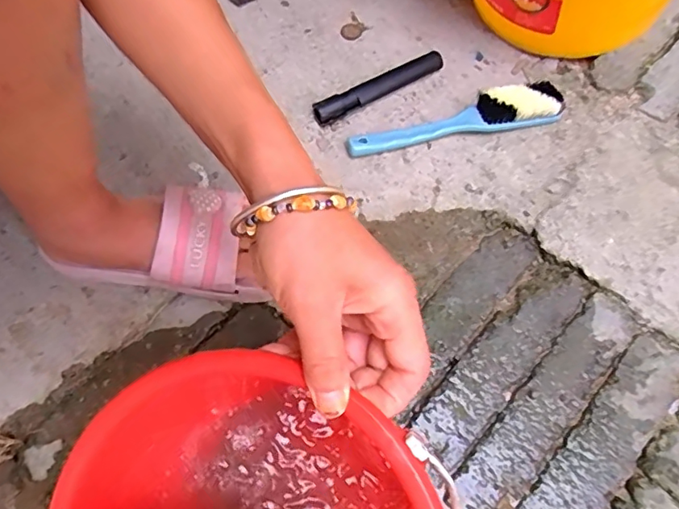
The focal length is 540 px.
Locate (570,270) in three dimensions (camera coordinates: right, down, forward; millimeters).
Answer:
(219, 15, 509)

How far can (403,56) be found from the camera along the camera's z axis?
2.057ft

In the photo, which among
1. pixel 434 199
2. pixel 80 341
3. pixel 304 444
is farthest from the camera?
pixel 434 199

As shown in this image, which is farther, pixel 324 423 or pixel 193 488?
pixel 324 423

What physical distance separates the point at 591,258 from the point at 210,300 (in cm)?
36.0

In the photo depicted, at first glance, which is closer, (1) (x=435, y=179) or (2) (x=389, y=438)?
(2) (x=389, y=438)

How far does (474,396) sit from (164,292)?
0.967 ft

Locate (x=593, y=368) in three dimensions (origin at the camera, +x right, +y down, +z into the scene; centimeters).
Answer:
(22.3, 10.0, 47.0)

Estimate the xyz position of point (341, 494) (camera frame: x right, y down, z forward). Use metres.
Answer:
(0.001, 0.175, 0.391)

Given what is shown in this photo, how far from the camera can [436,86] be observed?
23.75 inches

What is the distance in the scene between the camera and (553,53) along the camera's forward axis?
2.013ft

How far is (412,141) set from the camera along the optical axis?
0.56 meters

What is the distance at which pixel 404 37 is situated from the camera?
643 mm

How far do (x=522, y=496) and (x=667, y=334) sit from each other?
19.4 cm

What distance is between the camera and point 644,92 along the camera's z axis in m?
0.58

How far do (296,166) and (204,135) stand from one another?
0.210ft

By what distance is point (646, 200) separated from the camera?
1.752 ft

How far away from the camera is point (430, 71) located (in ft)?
1.99

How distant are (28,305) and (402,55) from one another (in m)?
0.48

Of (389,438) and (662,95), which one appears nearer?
(389,438)

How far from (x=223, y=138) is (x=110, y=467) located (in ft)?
0.64

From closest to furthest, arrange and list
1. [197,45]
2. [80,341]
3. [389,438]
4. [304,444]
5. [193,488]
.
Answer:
[389,438], [197,45], [193,488], [304,444], [80,341]

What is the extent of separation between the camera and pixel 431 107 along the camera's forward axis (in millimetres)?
591
